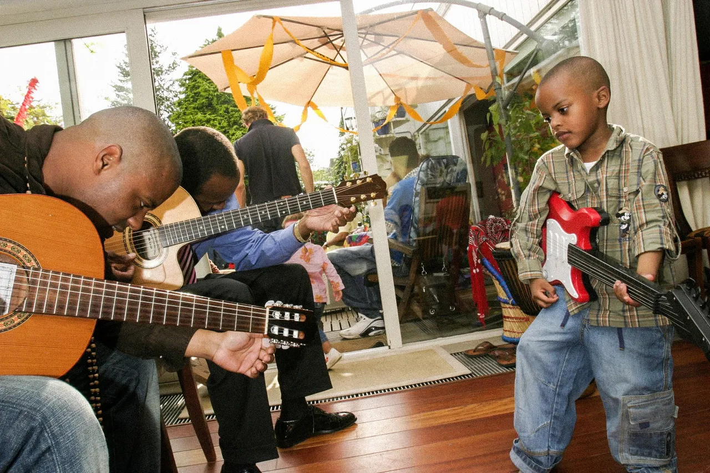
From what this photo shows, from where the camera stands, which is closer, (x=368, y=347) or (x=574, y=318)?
(x=574, y=318)

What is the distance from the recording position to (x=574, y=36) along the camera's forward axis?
9.98ft

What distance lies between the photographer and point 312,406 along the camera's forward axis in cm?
204

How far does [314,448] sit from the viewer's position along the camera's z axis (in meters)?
1.88

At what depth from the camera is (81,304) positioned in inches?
39.5

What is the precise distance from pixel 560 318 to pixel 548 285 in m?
0.10

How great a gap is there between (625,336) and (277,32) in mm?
2644

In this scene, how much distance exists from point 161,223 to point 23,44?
6.04 ft

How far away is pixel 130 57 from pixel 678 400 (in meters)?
3.24

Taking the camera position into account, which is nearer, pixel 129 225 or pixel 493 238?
pixel 129 225

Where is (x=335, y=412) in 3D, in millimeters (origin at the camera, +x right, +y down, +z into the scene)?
(-87, 799, 2213)

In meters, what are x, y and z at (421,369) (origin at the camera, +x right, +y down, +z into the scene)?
(0.37, 0.73, 2.67)

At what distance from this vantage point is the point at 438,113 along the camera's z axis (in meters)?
3.18

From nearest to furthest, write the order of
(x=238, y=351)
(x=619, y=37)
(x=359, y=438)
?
(x=238, y=351) < (x=359, y=438) < (x=619, y=37)

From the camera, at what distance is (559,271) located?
1.45 metres

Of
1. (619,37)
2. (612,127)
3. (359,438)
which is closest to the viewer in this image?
(612,127)

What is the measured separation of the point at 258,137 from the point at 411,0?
1.33 metres

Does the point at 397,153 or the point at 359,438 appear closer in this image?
the point at 359,438

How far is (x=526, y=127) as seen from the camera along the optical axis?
312 cm

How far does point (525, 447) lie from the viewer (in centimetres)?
145

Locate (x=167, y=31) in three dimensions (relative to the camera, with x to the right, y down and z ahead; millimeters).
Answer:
(-1152, -1259, 2986)

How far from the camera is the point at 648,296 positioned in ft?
3.54

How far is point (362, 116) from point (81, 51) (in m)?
1.71
